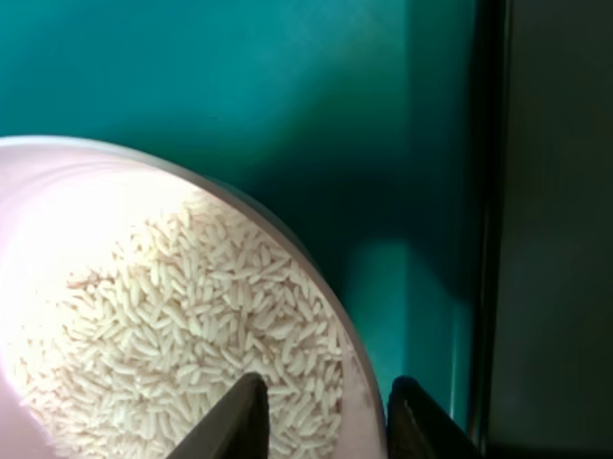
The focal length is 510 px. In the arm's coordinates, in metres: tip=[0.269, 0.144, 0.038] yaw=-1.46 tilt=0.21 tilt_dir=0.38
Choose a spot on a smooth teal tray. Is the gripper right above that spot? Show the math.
Smooth teal tray: at (259, 56)
Where the gripper would land: (331, 335)
Offset right in the image ≈ -0.020 m
Offset up in the image ≈ 0.066 m
Image right, in the arm's axes = (cos(yaw), sin(yaw)) = (cos(-1.46), sin(-1.46)) = (0.111, -0.994)
Image up, in the arm's axes = (-sin(yaw), cos(yaw)) = (0.994, 0.111)
Move = offset right · image right + offset up · image up = -0.020 · (0.111, -0.994) + 0.066 · (0.994, 0.111) = (0.063, 0.027) m
Target = tip + move = (0.269, 0.144) + (0.063, 0.027) = (0.332, 0.171) m
Length of the move = √(0.063² + 0.027²) = 0.069 m
Lined up (within 0.02 m)? 0.069 ≥ 0.02, so no
